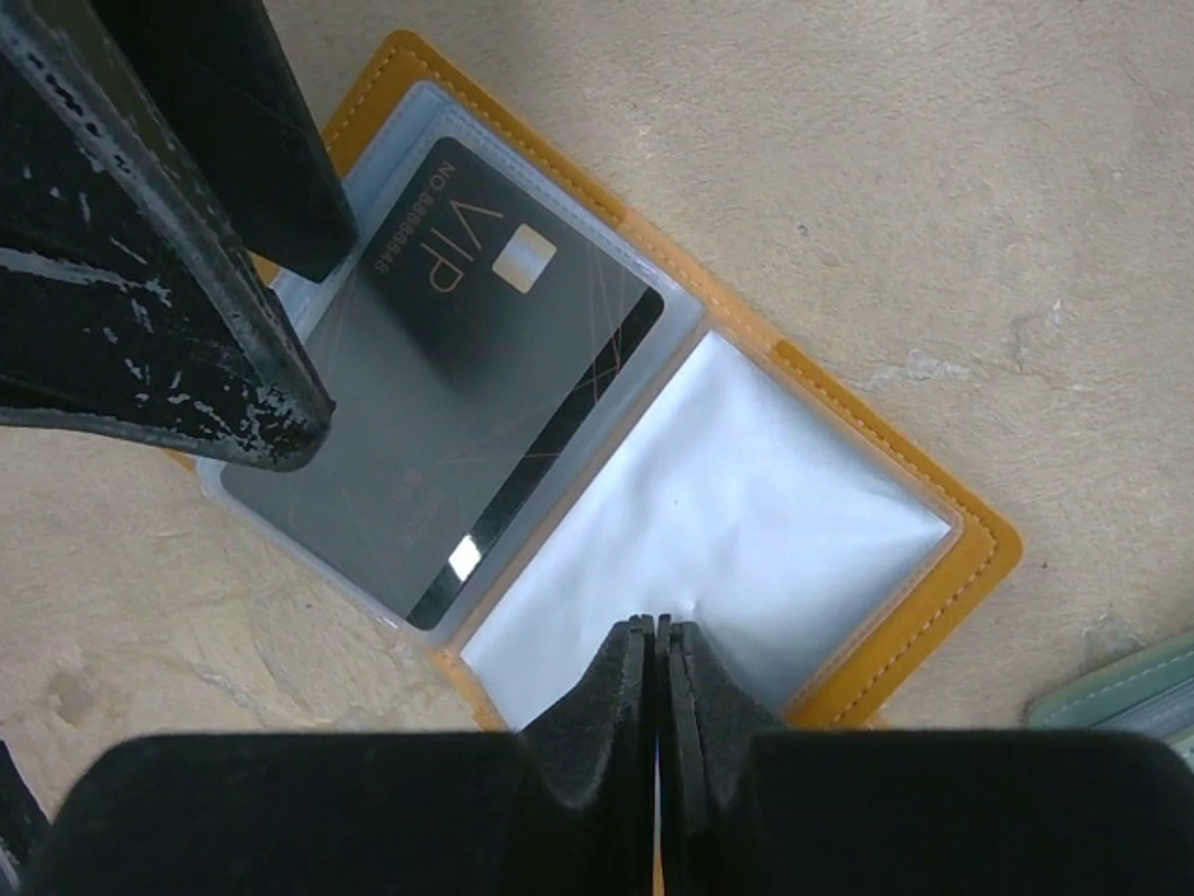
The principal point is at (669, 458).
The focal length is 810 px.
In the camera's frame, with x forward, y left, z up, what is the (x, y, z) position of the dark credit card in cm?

16.1, 3.6, 2.7

